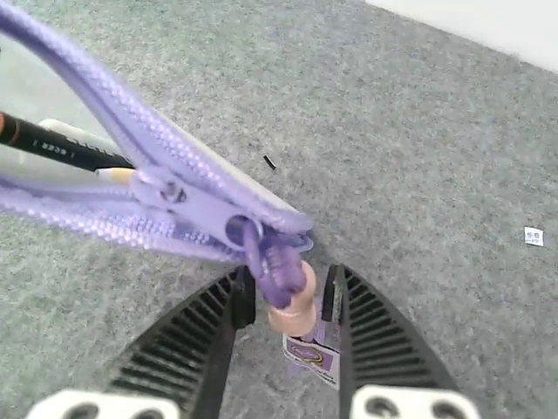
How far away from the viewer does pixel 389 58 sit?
374 millimetres

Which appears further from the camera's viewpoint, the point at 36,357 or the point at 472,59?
the point at 472,59

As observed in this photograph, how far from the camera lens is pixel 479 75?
36.4cm

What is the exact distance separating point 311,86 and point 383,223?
0.145 metres

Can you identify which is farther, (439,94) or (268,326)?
(439,94)

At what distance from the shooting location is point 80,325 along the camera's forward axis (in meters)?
0.249

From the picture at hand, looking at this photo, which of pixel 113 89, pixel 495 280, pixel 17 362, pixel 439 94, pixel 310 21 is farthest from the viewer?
pixel 310 21

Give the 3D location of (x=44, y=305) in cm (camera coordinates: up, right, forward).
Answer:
(-6.1, -15.8, 25.5)

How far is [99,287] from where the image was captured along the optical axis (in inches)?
10.28

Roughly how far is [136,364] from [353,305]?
0.181ft

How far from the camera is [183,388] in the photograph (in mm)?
80

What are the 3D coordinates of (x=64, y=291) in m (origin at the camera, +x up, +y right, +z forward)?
(-0.054, -0.147, 0.259)

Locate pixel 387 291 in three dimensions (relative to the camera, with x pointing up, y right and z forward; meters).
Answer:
(-0.055, 0.067, 0.264)

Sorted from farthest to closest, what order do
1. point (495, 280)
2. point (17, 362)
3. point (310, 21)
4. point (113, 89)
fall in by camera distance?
point (310, 21) → point (495, 280) → point (17, 362) → point (113, 89)

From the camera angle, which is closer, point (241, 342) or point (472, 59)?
point (241, 342)

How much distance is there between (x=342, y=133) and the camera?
1.077 ft

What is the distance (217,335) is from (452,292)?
21.1cm

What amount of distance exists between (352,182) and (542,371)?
0.173m

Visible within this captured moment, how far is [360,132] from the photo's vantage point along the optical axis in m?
0.330

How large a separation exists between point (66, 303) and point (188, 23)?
11.23 inches

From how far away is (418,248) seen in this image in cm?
28.0

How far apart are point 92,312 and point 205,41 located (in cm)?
26.4

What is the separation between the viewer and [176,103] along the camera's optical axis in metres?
0.342
